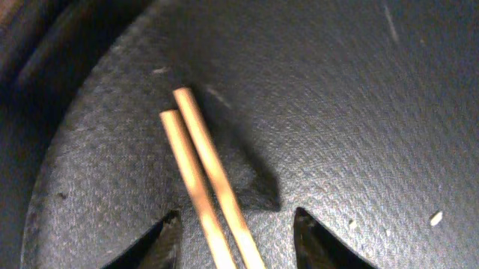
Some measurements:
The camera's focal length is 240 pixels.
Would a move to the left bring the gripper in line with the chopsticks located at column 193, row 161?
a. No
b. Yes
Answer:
b
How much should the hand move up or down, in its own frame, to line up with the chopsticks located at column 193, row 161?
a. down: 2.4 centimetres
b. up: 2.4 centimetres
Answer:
b
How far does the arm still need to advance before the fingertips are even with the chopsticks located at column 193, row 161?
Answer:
0.6 centimetres.
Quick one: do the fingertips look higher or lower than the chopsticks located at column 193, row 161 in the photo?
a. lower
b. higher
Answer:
a
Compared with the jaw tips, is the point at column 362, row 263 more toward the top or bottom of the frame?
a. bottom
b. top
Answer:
a
